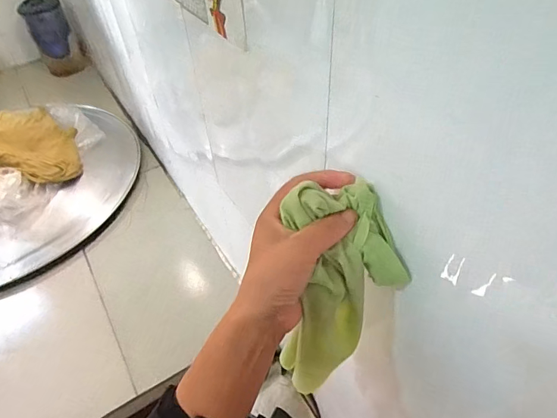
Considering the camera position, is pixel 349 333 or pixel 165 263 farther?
pixel 165 263

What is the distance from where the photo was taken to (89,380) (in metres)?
0.79

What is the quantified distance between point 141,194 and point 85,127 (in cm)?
27.5

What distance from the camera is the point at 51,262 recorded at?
3.195 ft

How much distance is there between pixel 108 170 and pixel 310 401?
79.0cm

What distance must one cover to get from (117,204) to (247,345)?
89.8 centimetres

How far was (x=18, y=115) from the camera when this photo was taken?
4.032 feet

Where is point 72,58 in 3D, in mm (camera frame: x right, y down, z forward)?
(-782, -570, 1564)

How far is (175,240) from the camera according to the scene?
1.00 metres

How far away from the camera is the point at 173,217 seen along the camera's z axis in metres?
1.06

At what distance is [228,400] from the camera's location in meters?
0.29

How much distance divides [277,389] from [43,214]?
69.8cm

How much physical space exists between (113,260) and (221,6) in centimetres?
72.1

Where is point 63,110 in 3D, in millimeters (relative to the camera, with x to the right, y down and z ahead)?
(-633, -290, 1214)

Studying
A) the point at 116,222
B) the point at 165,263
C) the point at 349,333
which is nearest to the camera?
the point at 349,333

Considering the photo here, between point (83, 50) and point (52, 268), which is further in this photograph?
point (83, 50)

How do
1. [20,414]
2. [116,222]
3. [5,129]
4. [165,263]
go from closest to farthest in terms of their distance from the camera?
[20,414]
[165,263]
[116,222]
[5,129]

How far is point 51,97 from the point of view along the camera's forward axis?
1552mm

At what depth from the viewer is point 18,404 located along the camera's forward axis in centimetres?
78.2

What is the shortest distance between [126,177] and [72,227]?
0.20m

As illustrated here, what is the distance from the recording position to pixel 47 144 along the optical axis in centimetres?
112.3

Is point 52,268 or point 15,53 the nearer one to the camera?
point 52,268

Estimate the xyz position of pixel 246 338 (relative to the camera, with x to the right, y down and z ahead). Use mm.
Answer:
(-23, 93, 295)
